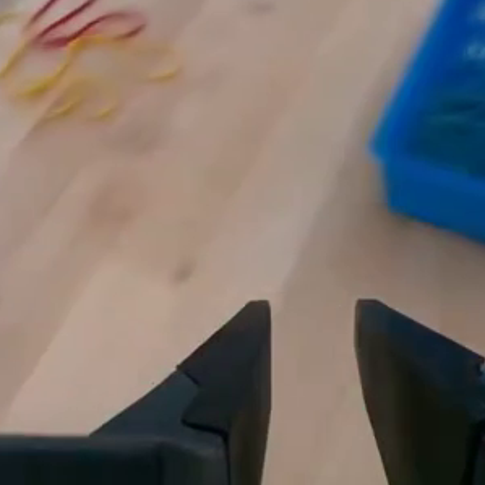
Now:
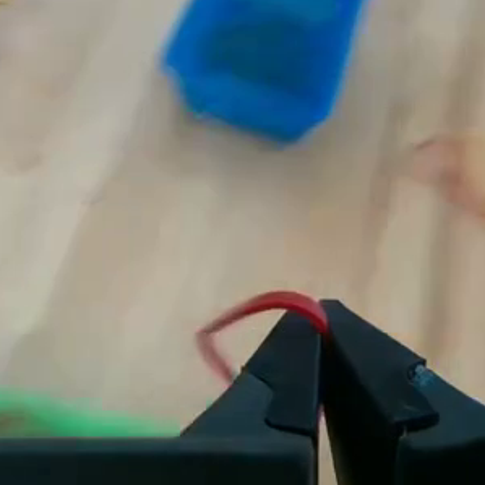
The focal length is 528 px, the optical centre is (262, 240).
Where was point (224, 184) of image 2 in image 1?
[447, 317]
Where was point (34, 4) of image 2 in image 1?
[205, 77]
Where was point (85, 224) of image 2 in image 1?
hidden
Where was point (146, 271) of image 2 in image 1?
[335, 447]
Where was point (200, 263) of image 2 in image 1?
hidden
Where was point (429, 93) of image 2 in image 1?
out of view
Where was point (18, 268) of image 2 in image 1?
hidden
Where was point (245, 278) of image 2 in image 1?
out of view
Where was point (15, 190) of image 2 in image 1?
[165, 311]
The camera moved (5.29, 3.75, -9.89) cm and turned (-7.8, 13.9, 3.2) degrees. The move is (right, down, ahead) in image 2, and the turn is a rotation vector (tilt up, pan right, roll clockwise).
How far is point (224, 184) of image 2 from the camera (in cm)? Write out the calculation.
In image 1: (447, 317)
Lens distortion: small
Without the rotation = (447, 317) rotated by (7.8, -13.9, -3.2) degrees = (313, 236)
Shift in x = 313 − 224 = 89 px
Pixels from centre = 313 − 262 = 51 px
Depth = (focal length × move right − pixels from centre × move ahead) / shift = (528 × 5.29 − 51 × (-9.89)) / 89 = (2793.12 − (-504.39)) / 89 = 3297.51 / 89 = 37.1 cm
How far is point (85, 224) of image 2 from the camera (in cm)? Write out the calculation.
In image 1: hidden, so can't triangulate
Estimated depth ≈ 34.3 cm
